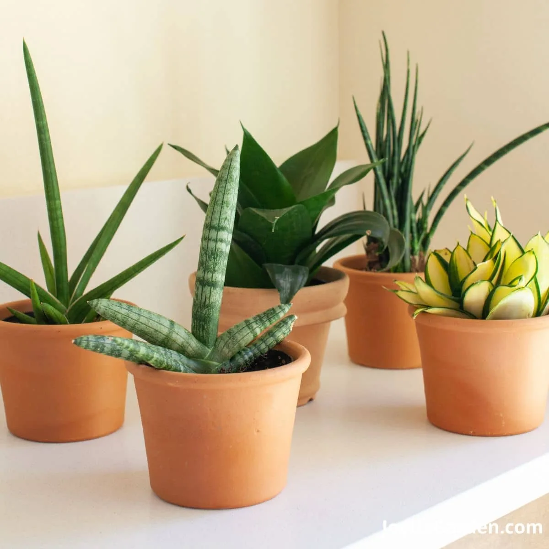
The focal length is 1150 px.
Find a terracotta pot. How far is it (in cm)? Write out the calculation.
Pixel: (219, 432)
Endpoints: (146, 456), (294, 406)
Span in the image = sqrt((294 - 146)^2 + (456 - 406)^2) = 156 px
Real span: about 10.3 cm
Distance from the camera = focal length * real span / span in the image = 1150 * 10.3 / 156 = 75.9 cm
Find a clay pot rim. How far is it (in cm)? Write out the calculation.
Pixel: (229, 378)
Endpoints: (131, 373), (308, 365)
Span in the image = sqrt((308 - 131)^2 + (373 - 365)^2) = 177 px
Real span: about 11.6 cm
Distance from the camera = focal length * real span / span in the image = 1150 * 11.6 / 177 = 75.4 cm
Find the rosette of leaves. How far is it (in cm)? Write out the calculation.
Pixel: (204, 311)
Endpoints: (159, 368), (239, 151)
Span in the image = sqrt((239 - 159)^2 + (368 - 151)^2) = 231 px
Real span: about 15.4 cm
Distance from the camera = focal length * real span / span in the image = 1150 * 15.4 / 231 = 76.7 cm
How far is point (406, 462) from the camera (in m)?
0.847
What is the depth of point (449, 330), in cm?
88.1
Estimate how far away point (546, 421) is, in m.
0.927
